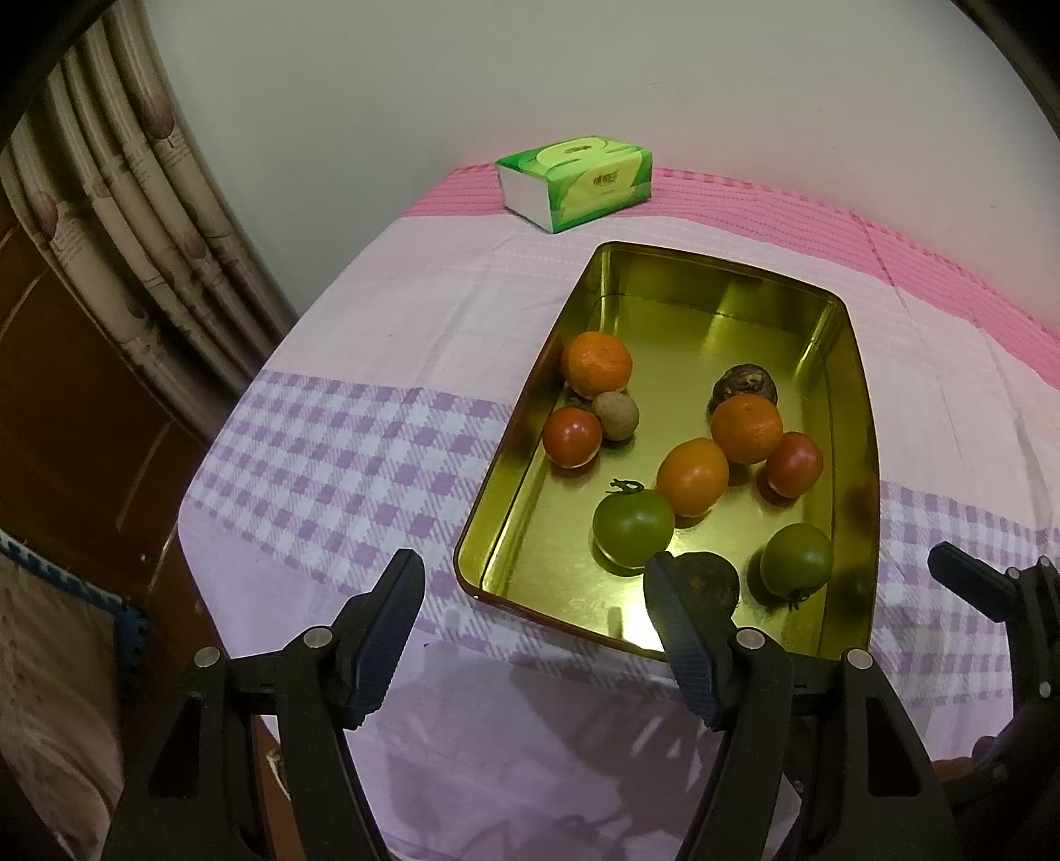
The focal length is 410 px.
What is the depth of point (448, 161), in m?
0.493
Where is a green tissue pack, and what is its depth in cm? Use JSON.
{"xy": [568, 183], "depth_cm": 30.5}
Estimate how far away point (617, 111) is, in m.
0.363
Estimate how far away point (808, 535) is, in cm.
14.8
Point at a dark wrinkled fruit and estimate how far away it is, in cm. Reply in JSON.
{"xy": [745, 378], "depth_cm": 20.0}
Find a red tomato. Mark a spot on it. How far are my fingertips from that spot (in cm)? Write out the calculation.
Where the fingertips would meet: at (530, 554), depth ≈ 13.1 cm
Red tomato: at (572, 434), depth ≈ 19.8 cm
Forward = object depth - fingertip depth = 19.8 - 13.1 = 6.7 cm
Right of the fingertips ≈ 2.0 cm
Down from the fingertips ≈ -4.1 cm
Straight-line distance = sqrt(forward^2 + right^2 + down^2) = sqrt(6.7^2 + 2.0^2 + (-4.1)^2) = 8.1 cm
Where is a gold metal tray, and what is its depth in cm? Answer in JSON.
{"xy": [689, 318], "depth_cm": 26.2}
